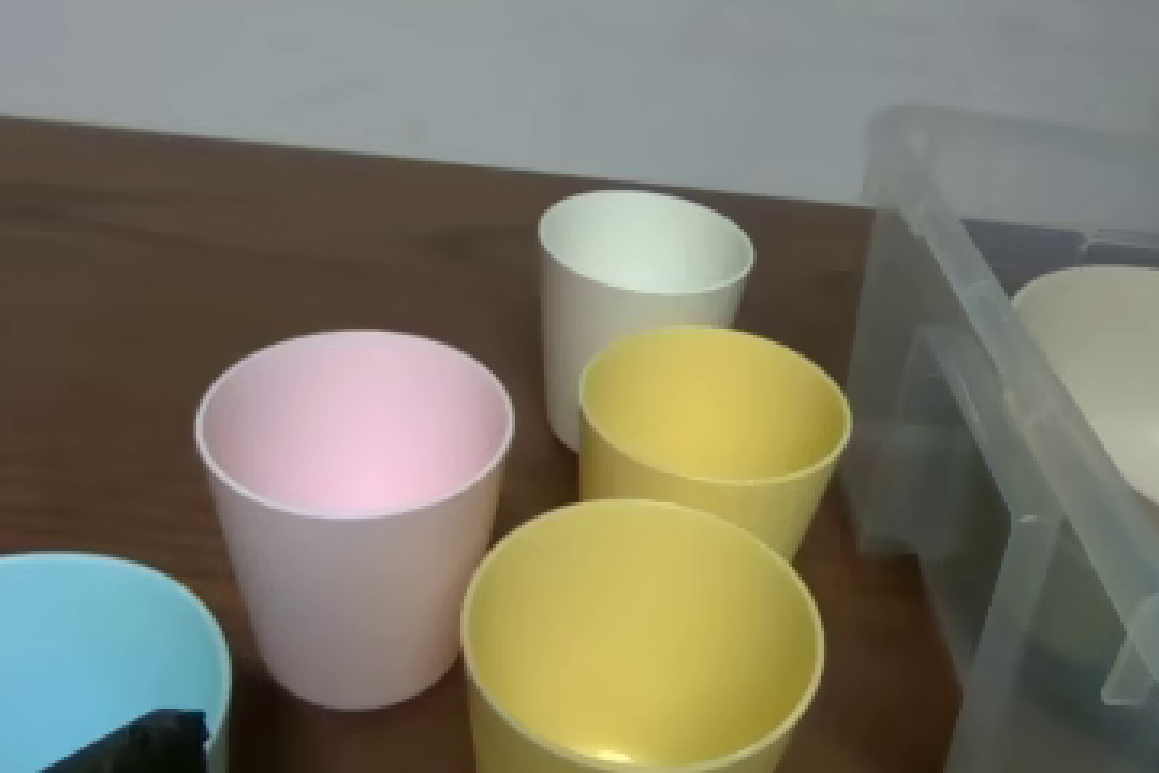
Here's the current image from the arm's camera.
The white cup at column 645, row 256 or the blue cup at column 1, row 658, farther from camera?
A) the blue cup B) the white cup
Answer:
B
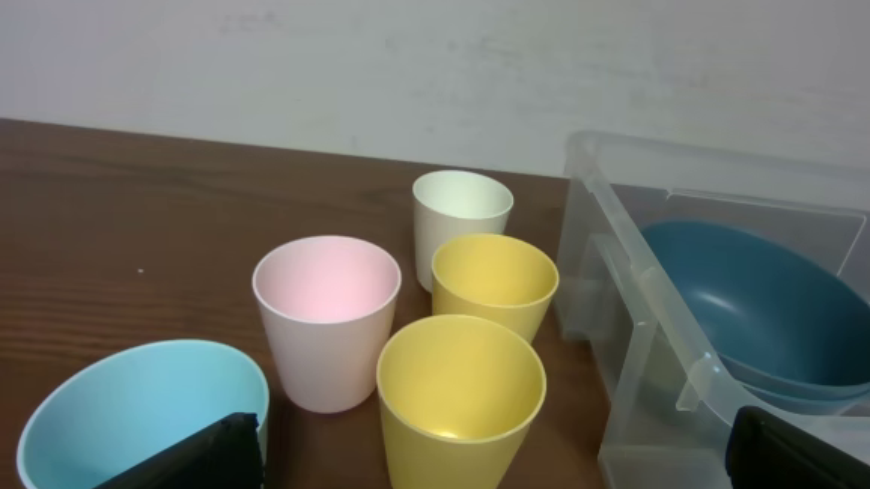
The white cup at column 462, row 200 or the pink cup at column 325, row 279, farther from camera?
A) the pink cup B) the white cup
Answer:
B
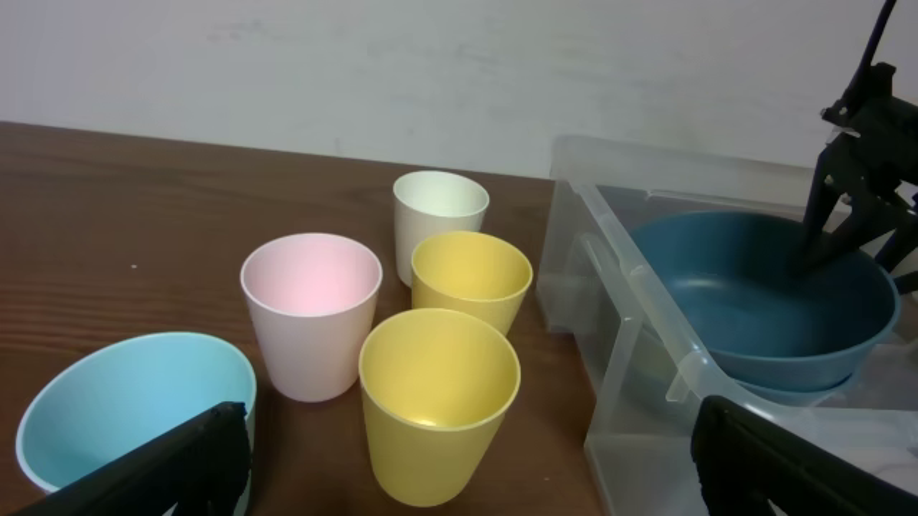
The white cup at column 441, row 199 or the blue cup at column 154, row 379, farther from camera?
A) the blue cup B) the white cup
Answer:
B
